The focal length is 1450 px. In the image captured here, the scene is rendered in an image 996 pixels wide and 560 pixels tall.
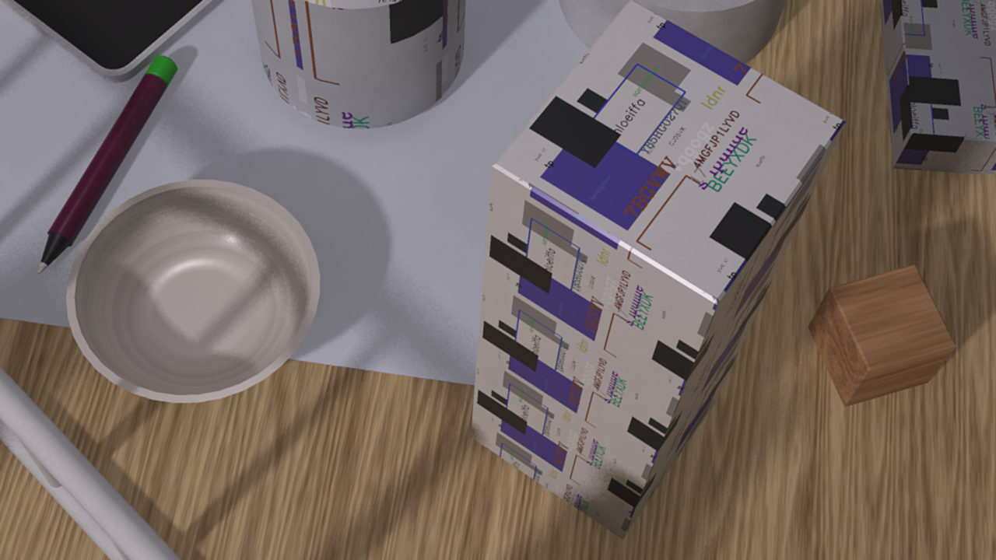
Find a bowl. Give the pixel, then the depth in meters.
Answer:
(193, 291), 0.555 meters

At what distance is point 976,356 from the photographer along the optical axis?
0.562 meters

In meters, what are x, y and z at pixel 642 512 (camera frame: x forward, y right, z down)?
(0.527, 0.052, 0.084)

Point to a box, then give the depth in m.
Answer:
(634, 257), 0.359 m

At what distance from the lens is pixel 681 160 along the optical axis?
37.0 cm

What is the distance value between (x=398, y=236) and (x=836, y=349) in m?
0.175

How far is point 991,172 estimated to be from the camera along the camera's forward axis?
0.598m

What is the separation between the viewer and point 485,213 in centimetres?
58.1

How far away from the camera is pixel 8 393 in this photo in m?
0.438

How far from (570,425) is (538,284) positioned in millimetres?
80

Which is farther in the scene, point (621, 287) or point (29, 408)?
point (29, 408)

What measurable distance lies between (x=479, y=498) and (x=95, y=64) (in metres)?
0.242

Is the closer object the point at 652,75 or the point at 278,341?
the point at 652,75

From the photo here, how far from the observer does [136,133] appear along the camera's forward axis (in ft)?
1.916

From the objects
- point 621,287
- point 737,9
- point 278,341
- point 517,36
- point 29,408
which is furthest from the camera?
point 517,36

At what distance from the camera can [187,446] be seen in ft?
1.742

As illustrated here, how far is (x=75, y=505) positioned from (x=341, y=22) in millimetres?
196

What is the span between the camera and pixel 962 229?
1.930 feet

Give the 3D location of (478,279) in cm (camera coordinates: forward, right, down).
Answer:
(56.8, -0.7, 0.0)
